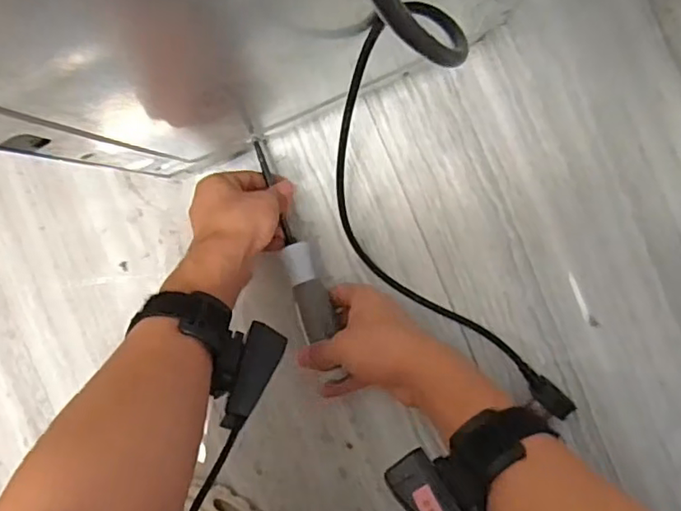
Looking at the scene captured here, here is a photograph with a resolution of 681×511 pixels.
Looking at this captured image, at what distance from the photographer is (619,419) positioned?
0.531 metres

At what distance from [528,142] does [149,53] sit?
1.046ft

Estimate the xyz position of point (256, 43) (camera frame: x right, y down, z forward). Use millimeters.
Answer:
(-70, -176, 490)

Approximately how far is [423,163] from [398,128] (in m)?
0.038

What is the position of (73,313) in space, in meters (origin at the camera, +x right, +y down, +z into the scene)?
(-0.255, 0.056, 0.552)

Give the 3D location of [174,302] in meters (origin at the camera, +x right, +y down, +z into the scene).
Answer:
(-0.106, 0.030, 0.374)

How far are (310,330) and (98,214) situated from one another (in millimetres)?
238

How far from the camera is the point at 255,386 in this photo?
15.61 inches

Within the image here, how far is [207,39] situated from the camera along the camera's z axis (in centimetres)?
47.0

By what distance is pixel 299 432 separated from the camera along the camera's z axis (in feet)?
1.804

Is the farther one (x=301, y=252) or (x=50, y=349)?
(x=50, y=349)

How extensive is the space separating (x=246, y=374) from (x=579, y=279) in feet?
0.987

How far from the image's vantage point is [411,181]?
52.7 cm

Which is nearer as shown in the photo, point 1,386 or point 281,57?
point 281,57

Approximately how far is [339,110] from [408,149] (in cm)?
7.0

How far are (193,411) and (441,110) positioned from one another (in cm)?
32.7

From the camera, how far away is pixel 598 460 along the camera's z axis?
0.532 m

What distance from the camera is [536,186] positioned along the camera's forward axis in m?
0.521

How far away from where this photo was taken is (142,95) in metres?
0.452

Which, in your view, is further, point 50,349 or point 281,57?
point 50,349

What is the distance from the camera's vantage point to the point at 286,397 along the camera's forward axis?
1.815 ft
